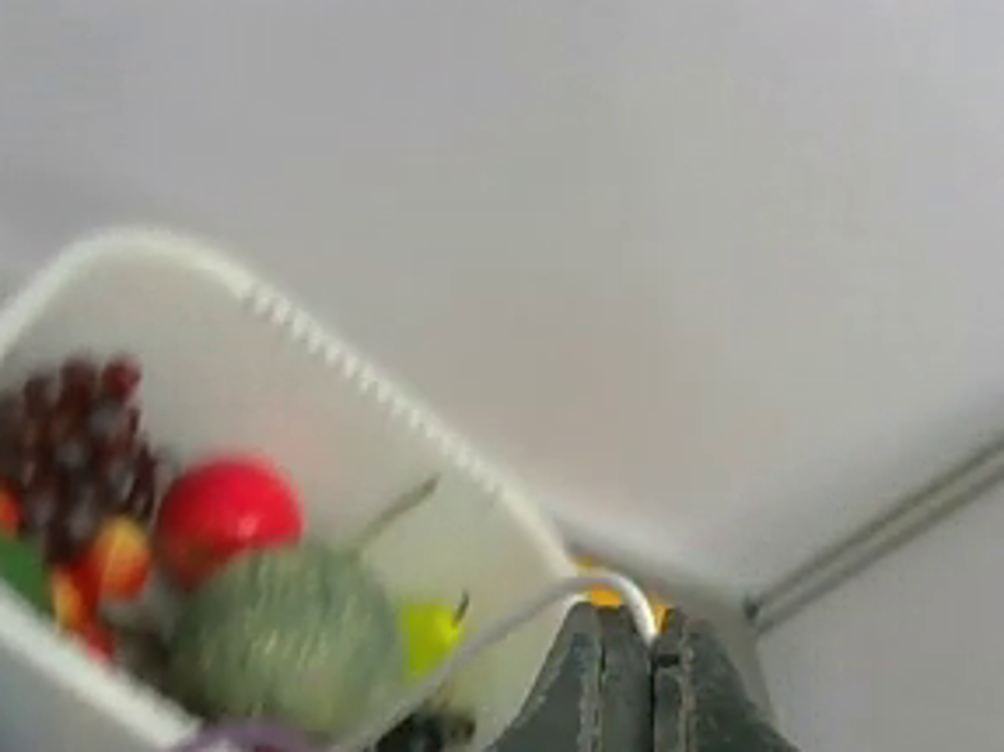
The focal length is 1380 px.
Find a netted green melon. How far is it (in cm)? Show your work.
Pixel: (292, 638)
Opposite edges: (183, 615), (404, 651)
Apparent size = √((404 - 183)² + (651 - 615)²) = 224 px
Physical size ≈ 11.1 cm
Depth = focal length × physical size / apparent size = 1380 × 11.1 / 224 = 68.4 cm
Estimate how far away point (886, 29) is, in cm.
81.1
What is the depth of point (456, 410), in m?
1.00
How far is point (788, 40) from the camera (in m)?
0.81
